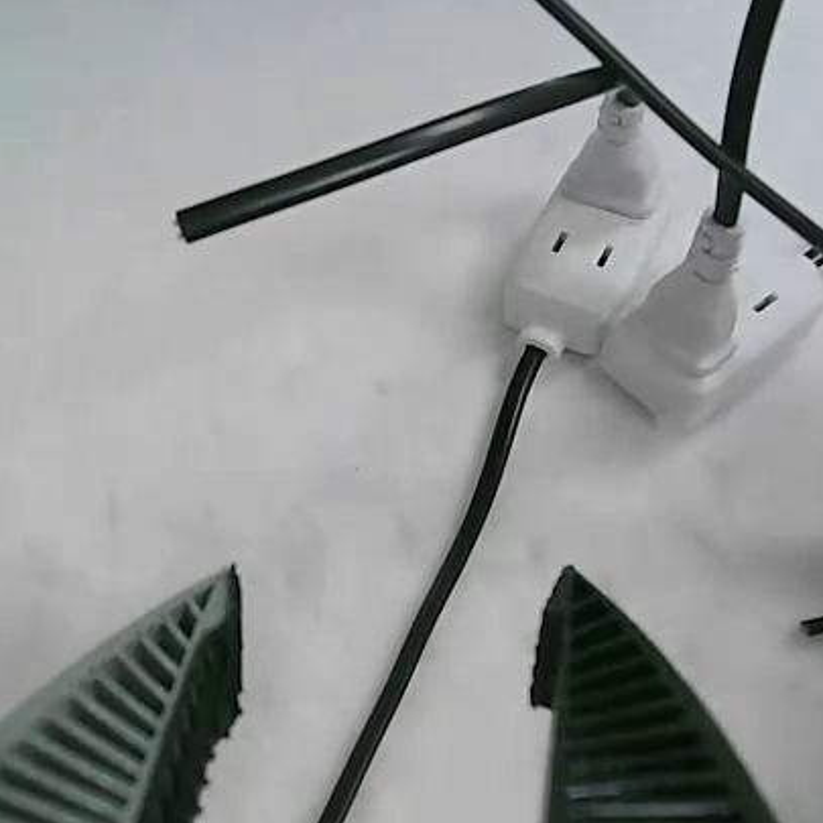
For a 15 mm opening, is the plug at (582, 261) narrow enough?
nope
